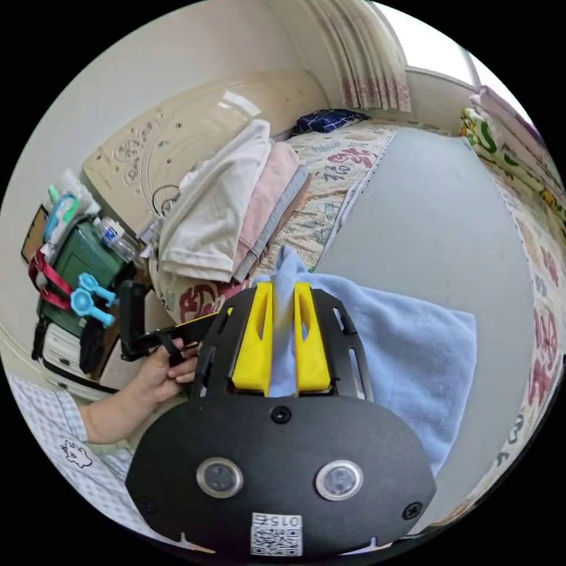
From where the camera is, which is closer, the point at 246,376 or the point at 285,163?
the point at 246,376

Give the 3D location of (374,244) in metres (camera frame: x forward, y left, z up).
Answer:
(0.272, -0.169, 0.078)

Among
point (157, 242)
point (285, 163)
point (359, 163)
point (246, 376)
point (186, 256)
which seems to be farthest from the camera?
point (157, 242)

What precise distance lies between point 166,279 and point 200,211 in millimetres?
302

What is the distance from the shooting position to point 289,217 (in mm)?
435

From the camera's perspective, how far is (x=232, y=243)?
0.29 m

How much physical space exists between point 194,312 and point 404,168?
75.2 centimetres

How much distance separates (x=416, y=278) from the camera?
0.21 meters

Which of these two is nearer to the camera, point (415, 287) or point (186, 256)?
point (415, 287)

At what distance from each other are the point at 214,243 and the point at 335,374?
28.1 centimetres

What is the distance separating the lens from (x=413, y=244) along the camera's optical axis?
0.24m

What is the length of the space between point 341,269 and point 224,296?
0.25 metres

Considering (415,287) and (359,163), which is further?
(359,163)

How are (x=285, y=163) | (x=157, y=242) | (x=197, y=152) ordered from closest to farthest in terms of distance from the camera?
1. (x=285, y=163)
2. (x=157, y=242)
3. (x=197, y=152)

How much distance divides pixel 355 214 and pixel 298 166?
247 millimetres

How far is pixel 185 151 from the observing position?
685mm

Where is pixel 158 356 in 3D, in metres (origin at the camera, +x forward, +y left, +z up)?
(0.182, 0.172, -0.097)

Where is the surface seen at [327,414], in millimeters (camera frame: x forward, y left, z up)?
(43, -15, -41)

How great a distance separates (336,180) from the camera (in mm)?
466

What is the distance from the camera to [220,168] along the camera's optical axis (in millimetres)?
258

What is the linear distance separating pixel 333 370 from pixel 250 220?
32.0 centimetres

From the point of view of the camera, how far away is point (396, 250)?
249 millimetres

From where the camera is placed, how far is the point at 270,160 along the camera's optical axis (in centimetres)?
35.3
